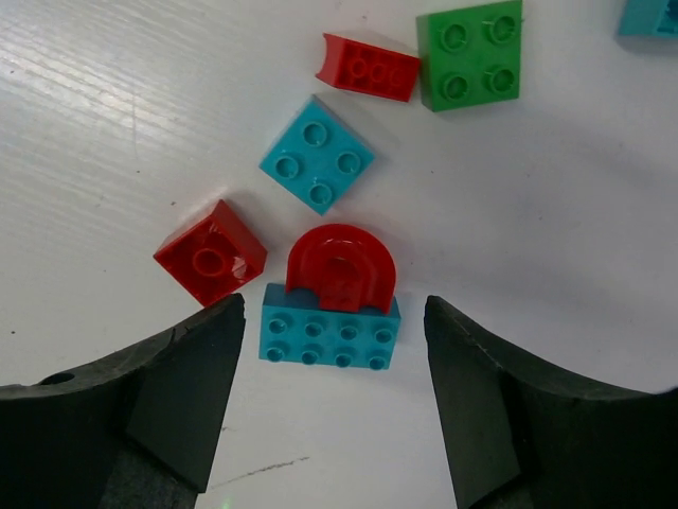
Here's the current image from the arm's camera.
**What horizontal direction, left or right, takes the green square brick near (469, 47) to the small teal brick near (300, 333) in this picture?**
left

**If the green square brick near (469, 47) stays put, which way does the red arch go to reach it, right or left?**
right

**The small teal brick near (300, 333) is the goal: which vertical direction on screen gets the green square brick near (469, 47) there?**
down

